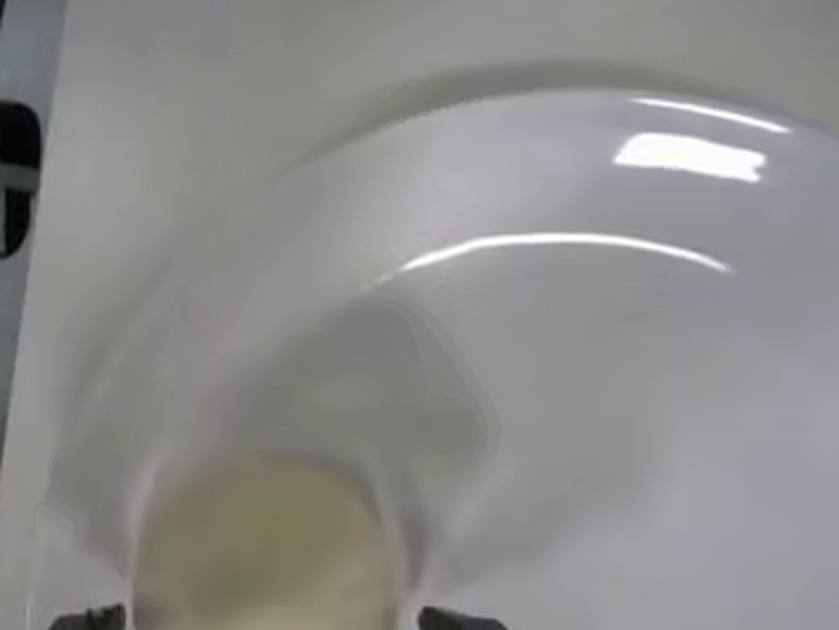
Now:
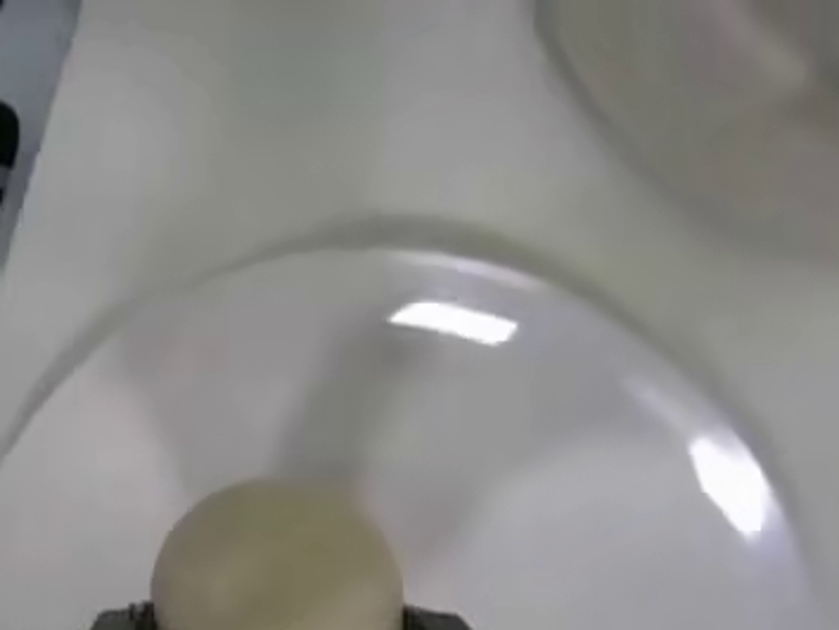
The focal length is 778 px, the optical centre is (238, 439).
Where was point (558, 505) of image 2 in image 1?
[766, 387]
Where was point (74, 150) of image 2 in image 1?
[96, 68]
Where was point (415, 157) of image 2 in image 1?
out of view
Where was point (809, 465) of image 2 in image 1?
out of view
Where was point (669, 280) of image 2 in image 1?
out of view
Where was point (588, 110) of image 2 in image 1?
out of view
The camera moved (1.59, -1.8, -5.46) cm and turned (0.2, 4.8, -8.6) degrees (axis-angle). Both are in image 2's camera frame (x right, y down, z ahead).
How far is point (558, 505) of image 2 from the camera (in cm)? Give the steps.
Same point in image 1: (766, 387)
Lens distortion: small
With the camera's turn undone = (766, 387) rotated by (-0.2, -4.8, 8.6) degrees = (677, 463)
Disparity in x = 677 - 558 = 119 px
Pixels from centre = 677 - 238 = 439 px
Depth = (focal length * move right - pixels from centre * move ahead) / disparity = (778 * 1.59 - 439 * (-5.46)) / 119 = (1237.02 - (-2396.94)) / 119 = 3633.96 / 119 = 30.5 cm
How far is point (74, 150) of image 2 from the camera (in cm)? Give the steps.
Same point in image 1: (96, 68)
Lens distortion: small
With the camera's turn undone = (96, 68) rotated by (-0.2, -4.8, 8.6) degrees = (86, 43)
Disparity in y = 43 - 150 = -107 px
Pixels from centre = 43 - 439 = -396 px
Depth = (focal length * move down - pixels from centre * move ahead) / disparity = (778 * (-1.8) - (-396) * (-5.46)) / (-107) = (-1400.4 - 2162.16) / (-107) = -3562.56 / (-107) = 33.3 cm
